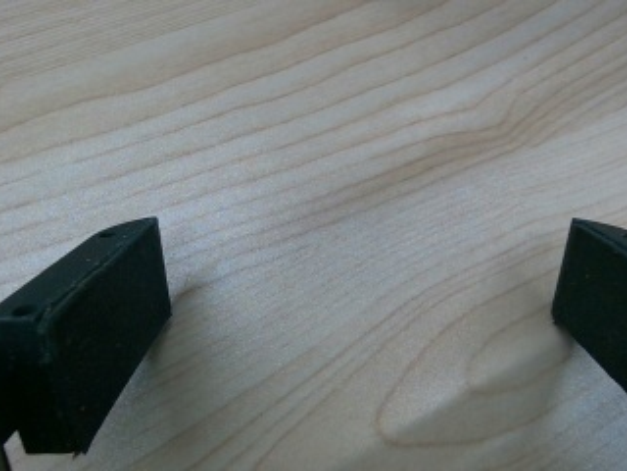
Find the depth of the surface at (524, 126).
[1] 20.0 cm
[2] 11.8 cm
2
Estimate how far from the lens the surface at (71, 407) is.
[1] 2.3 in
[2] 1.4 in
1
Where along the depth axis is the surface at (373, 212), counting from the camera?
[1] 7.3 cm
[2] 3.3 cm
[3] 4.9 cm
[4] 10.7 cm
4
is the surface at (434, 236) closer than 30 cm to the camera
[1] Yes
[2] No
1
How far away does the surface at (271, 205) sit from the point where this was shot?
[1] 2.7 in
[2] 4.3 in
2
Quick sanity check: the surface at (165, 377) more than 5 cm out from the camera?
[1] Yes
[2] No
1
